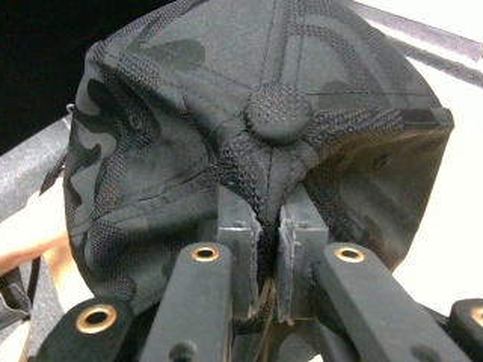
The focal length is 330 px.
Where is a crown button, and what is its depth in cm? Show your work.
Location: (278, 113)
Edge pixels: (251, 99), (305, 126)
Size in pixels = sqrt((305 - 251)**2 + (126 - 99)**2) = 60 px
Real size ~ 1.9 cm
Depth = focal length * real size / size in pixels = 330 * 1.9 / 60 = 10.4 cm
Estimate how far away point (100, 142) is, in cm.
15.4
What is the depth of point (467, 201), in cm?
36.7
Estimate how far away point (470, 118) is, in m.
0.433
